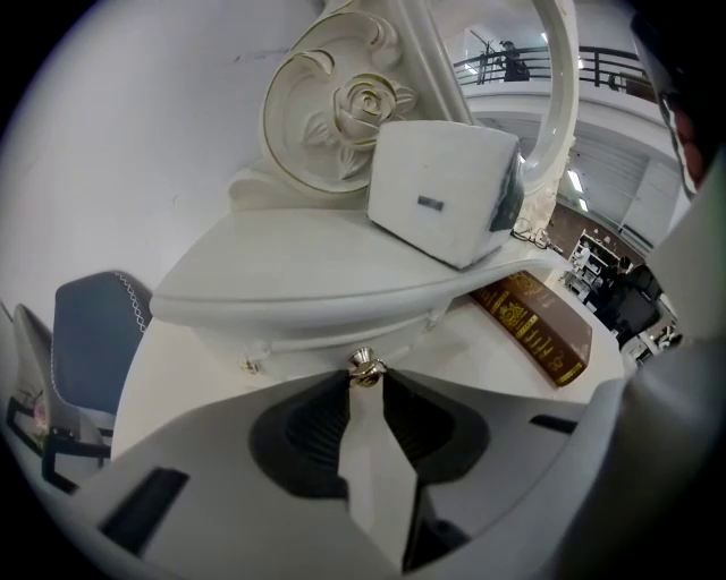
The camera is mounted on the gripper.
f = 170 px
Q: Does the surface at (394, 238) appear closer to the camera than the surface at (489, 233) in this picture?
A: No
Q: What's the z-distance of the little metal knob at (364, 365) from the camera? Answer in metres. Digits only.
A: 0.097
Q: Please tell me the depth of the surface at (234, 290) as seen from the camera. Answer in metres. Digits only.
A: 0.057
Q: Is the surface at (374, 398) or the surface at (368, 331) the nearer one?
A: surface at (368, 331)
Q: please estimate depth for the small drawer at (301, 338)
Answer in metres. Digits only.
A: 0.080
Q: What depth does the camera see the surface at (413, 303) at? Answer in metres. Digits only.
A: 0.076
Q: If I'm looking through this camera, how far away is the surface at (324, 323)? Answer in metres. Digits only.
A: 0.071
